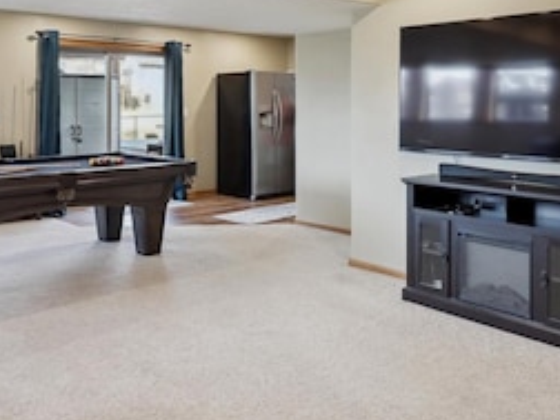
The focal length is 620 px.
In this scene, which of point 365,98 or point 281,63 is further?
point 281,63

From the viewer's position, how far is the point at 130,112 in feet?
27.2

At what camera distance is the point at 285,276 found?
490cm

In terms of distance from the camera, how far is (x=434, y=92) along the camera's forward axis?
4.41m

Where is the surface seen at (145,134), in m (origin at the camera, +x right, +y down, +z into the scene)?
(-1.90, -1.09, 8.52)

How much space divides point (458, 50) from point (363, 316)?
189cm

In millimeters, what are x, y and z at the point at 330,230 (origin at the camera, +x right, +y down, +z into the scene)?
(494, 160, 6636)

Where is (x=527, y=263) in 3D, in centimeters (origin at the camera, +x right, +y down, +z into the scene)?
(140, 27, 379)

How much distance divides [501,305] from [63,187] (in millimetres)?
3020

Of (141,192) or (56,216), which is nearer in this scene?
(141,192)

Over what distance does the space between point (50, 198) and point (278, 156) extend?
434 cm

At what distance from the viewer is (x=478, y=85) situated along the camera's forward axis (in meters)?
4.18

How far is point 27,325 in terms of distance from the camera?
3.73 meters

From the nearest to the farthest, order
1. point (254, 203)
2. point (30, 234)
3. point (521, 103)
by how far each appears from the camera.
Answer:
1. point (521, 103)
2. point (30, 234)
3. point (254, 203)

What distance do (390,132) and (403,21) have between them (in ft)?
2.81

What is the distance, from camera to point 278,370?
3280 millimetres

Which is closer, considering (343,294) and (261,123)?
(343,294)

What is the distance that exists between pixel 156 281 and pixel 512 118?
2.69m

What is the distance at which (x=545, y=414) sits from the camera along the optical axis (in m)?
2.97

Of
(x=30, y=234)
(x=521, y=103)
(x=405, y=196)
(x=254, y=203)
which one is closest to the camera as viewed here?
(x=521, y=103)

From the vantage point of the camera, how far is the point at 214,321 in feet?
12.8

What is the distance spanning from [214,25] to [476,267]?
15.0 feet

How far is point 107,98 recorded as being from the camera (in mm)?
7683
